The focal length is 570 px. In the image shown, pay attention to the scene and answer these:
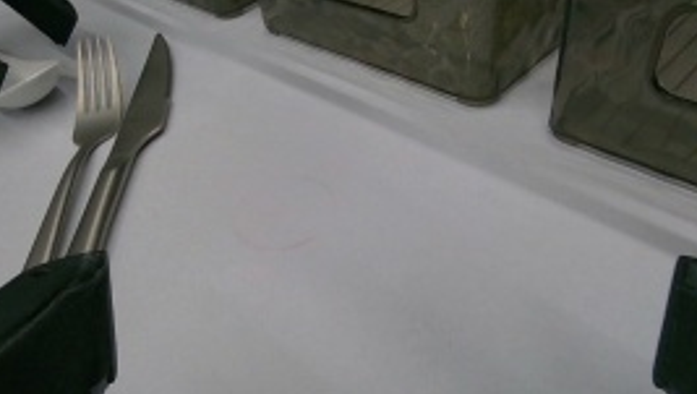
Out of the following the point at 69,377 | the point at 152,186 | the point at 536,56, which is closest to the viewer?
the point at 69,377

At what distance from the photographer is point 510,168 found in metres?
0.216

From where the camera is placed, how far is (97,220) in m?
0.220

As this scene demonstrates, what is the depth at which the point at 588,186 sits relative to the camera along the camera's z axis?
8.01 inches

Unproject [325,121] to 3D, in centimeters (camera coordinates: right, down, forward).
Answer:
(-1.1, -3.3, 25.4)

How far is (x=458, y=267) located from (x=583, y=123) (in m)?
0.076

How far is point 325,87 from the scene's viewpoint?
0.274m

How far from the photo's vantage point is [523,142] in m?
0.225

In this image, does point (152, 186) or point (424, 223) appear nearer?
point (424, 223)

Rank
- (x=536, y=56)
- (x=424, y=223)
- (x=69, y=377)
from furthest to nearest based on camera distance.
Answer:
1. (x=536, y=56)
2. (x=424, y=223)
3. (x=69, y=377)

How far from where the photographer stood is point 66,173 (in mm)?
246

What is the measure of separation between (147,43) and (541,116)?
0.230 m

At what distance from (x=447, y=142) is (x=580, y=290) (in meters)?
0.083

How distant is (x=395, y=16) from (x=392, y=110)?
0.040 m

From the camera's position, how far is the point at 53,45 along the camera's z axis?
0.355 metres

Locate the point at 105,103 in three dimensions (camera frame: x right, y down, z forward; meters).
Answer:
(-0.122, -0.047, 0.284)

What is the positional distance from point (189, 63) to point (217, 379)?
7.86 inches

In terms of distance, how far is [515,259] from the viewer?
184mm

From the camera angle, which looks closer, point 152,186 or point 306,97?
point 152,186

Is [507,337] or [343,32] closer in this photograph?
[507,337]

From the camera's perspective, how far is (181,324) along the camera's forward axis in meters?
0.182

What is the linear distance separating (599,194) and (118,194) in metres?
0.184

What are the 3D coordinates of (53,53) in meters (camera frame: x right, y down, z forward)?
(-0.182, -0.088, 0.346)
